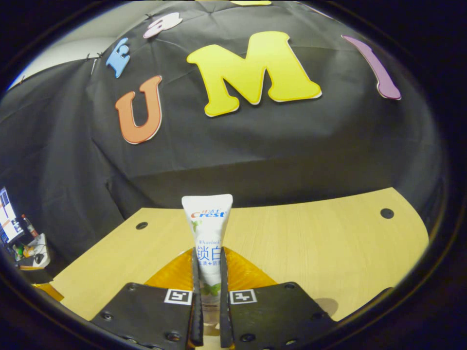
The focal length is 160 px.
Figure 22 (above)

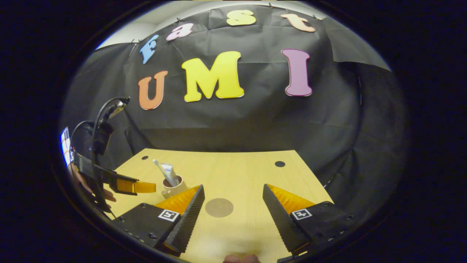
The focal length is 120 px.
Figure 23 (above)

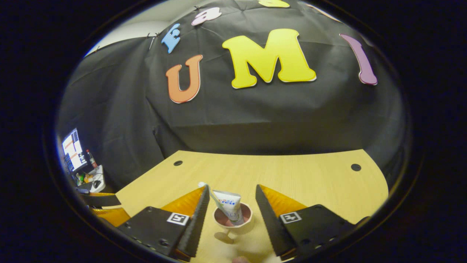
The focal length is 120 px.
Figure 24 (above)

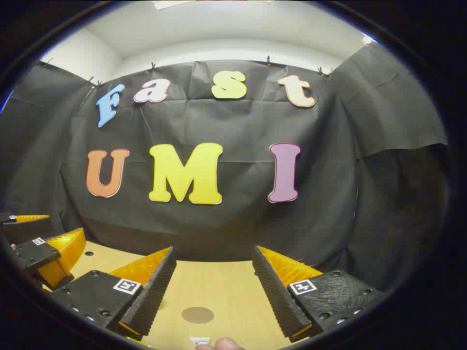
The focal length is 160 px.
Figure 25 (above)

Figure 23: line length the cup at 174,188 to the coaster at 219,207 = 17.3 cm
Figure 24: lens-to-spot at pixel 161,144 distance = 81.5 cm
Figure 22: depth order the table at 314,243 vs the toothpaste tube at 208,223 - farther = the table
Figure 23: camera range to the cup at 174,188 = 32.4 cm
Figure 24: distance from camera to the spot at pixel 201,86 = 55.8 cm
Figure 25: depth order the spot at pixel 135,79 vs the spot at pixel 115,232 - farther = the spot at pixel 135,79
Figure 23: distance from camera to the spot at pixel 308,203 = 7.9 cm
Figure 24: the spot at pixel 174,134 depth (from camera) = 74.1 cm
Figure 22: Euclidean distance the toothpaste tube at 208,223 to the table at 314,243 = 33.0 cm
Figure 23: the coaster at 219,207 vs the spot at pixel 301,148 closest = the coaster at 219,207
